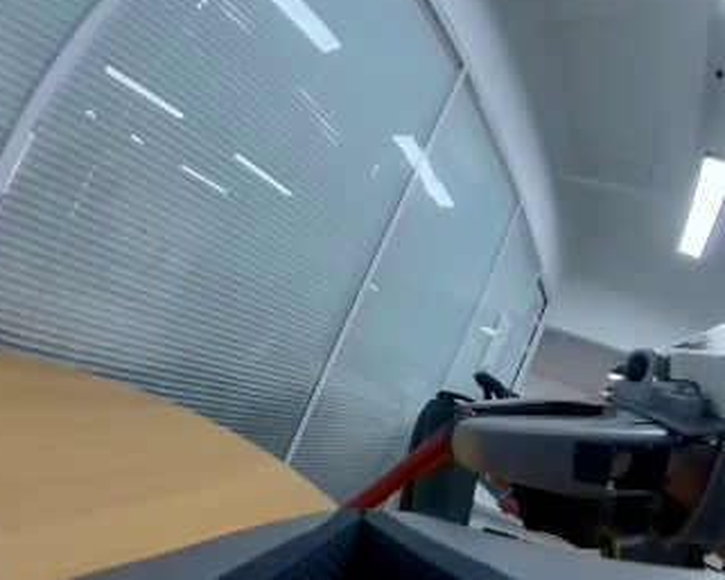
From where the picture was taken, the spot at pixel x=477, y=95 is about 160.0 cm away.
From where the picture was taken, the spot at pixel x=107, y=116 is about 62.3 cm away.
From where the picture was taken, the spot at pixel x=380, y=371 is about 155.7 cm away.
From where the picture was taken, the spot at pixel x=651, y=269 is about 324.7 cm away.
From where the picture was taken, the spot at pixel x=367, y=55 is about 108.3 cm away.
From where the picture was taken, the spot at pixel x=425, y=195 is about 147.8 cm away.
